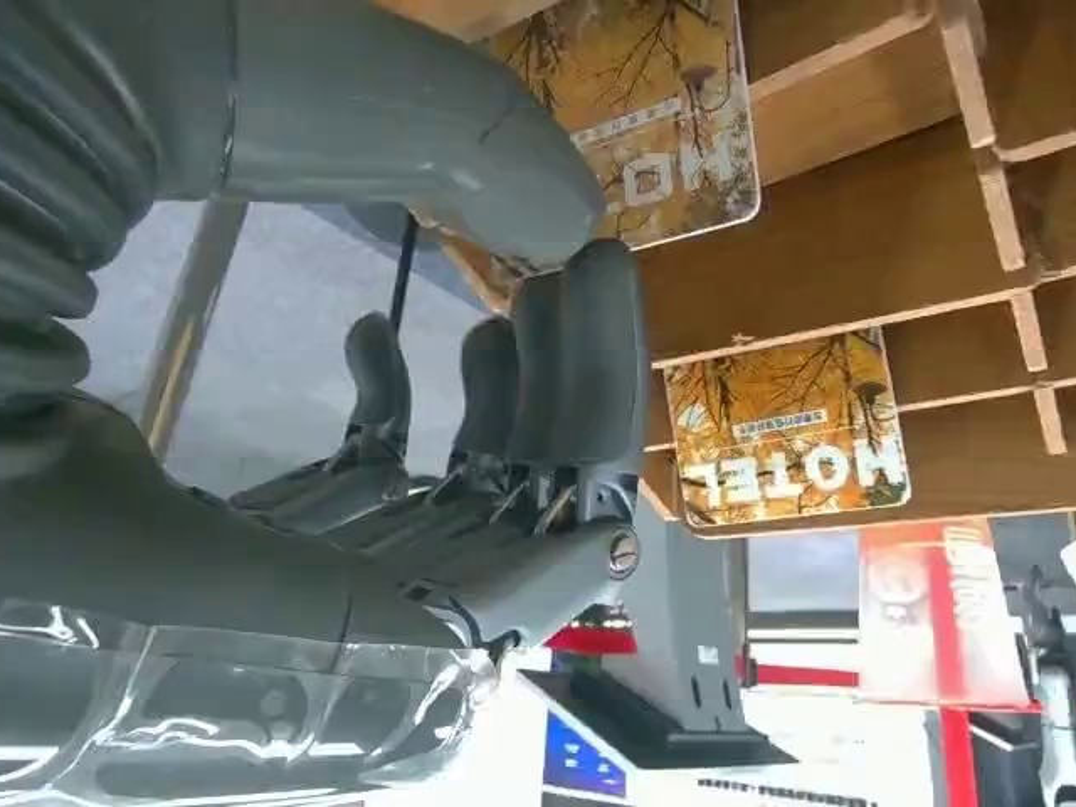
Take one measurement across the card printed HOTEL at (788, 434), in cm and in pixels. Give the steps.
Real span ≈ 5.5 cm
Edge pixels: (675, 454), (898, 416)
Apparent span = √((898 - 675)² + (454 - 416)²) = 226 px
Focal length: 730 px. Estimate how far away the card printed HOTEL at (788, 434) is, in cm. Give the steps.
Distance = focal length × real span / apparent span = 730 × 5.5 / 226 = 17.8 cm
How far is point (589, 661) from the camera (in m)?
1.364
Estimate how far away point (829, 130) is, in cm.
15.5
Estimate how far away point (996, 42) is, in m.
0.126
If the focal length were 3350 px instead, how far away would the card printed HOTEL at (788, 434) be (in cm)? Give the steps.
Distance = focal length × real span / apparent span = 3350 × 5.5 / 226 = 81.5 cm
